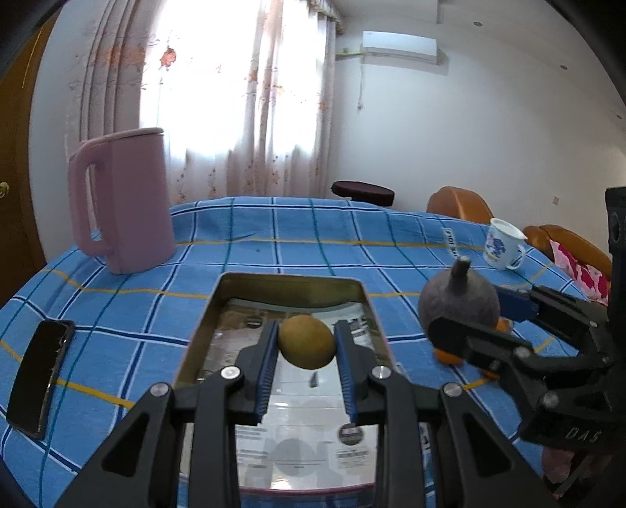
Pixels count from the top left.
If someone viewed this photo upside down, would the pink jug look higher than the yellow-brown round fruit at (305,341) to them?
no
Laying a cloth over one half of the frame, left or right, which half leaves the white mug covered?
right
If the camera pans left, will the white mug drift toward the middle of the frame?
no
Would the left-right distance between the yellow-brown round fruit at (305,341) and the pink jug start shrinking if the yellow-brown round fruit at (305,341) rolled toward the left of the picture?
yes
If the photo is revealed on screen with an upward wipe, which of the white mug or the yellow-brown round fruit at (305,341) shows up first?
the yellow-brown round fruit
Suppose the photo fades out column by column, beginning on the left. Is the pink jug gone before the middle of the picture?
yes
